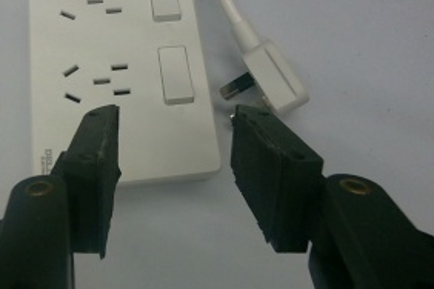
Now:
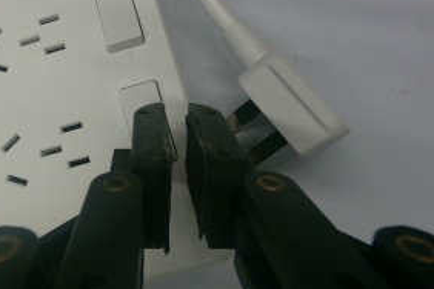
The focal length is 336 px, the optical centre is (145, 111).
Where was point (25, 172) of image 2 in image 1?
[80, 94]
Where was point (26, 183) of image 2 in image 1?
[80, 101]
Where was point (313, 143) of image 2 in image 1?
[285, 103]
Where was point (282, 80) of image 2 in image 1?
[272, 59]
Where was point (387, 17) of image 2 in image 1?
[339, 42]
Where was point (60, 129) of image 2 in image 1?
[111, 67]
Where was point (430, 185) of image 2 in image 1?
[350, 156]
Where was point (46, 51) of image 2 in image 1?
[107, 11]
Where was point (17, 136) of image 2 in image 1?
[76, 66]
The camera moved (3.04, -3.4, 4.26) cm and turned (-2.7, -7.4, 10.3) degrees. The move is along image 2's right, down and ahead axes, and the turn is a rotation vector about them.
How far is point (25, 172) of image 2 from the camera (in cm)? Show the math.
Same point in image 1: (80, 94)
Lens distortion: small
Corrected for the turn = (80, 94) rotated by (2.7, 7.4, -10.3) degrees = (120, 86)
Parallax in x = 120 - 25 = 95 px
Pixels from centre = 120 - 145 = -25 px
Depth = (focal length * move right - pixels from centre * move ahead) / parallax = (336 * 3.04 - (-25) * 4.26) / 95 = (1021.44 - (-106.5)) / 95 = 1127.94 / 95 = 11.9 cm
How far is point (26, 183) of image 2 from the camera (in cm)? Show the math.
Same point in image 1: (80, 101)
Lens distortion: small
Corrected for the turn = (80, 101) rotated by (2.7, 7.4, -10.3) degrees = (122, 93)
Parallax in x = 122 - 26 = 96 px
Pixels from centre = 122 - 145 = -23 px
Depth = (focal length * move right - pixels from centre * move ahead) / parallax = (336 * 3.04 - (-23) * 4.26) / 96 = (1021.44 - (-97.98)) / 96 = 1119.42 / 96 = 11.7 cm
